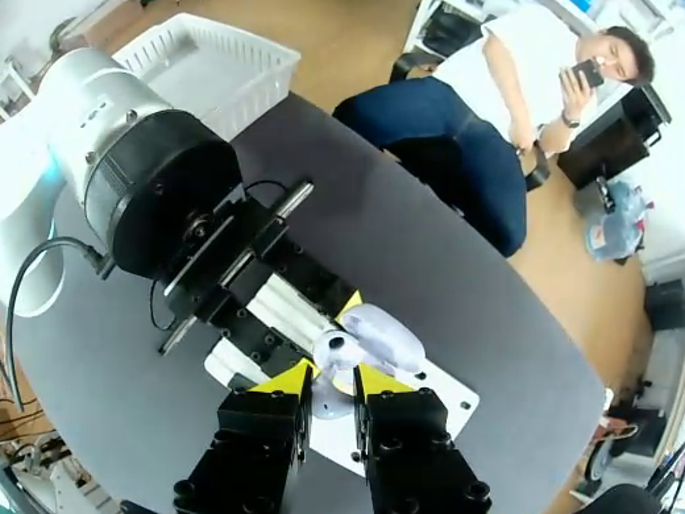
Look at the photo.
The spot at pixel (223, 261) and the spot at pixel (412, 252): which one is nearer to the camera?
spot at pixel (223, 261)
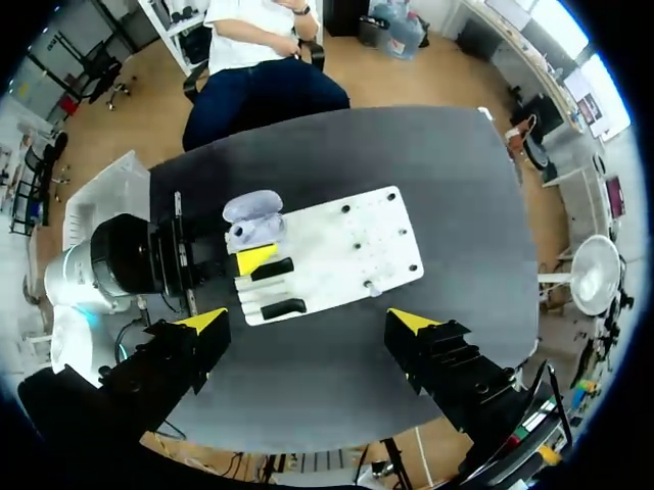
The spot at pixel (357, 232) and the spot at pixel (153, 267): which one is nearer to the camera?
spot at pixel (153, 267)
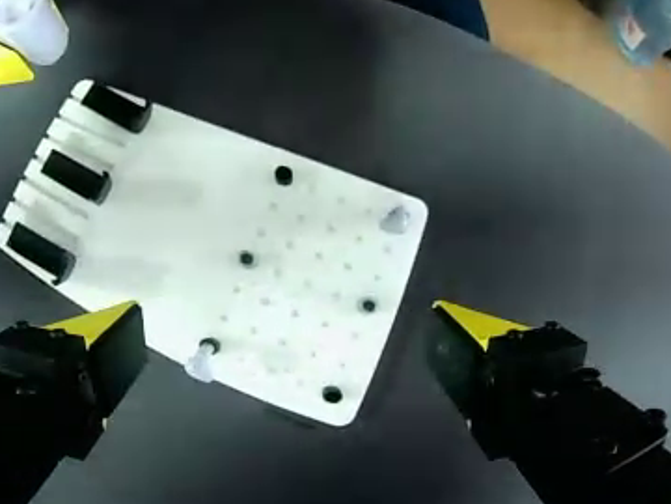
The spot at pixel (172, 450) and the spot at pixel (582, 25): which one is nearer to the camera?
spot at pixel (172, 450)
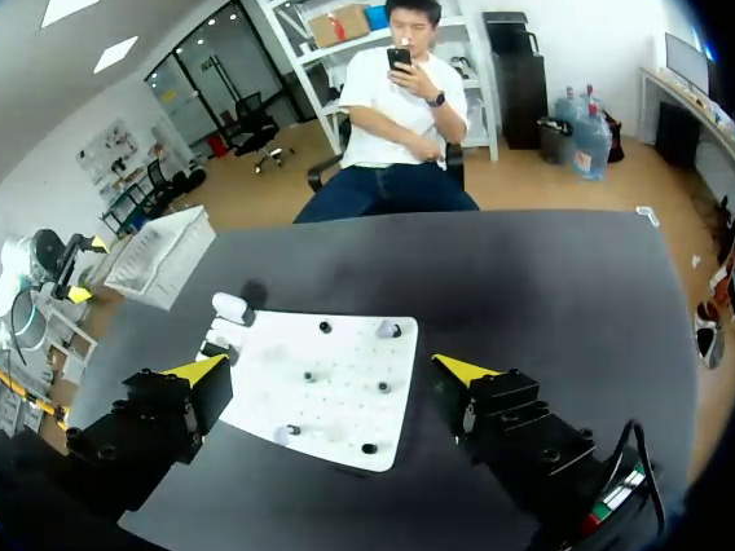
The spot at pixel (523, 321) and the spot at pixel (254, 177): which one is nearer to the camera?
spot at pixel (523, 321)
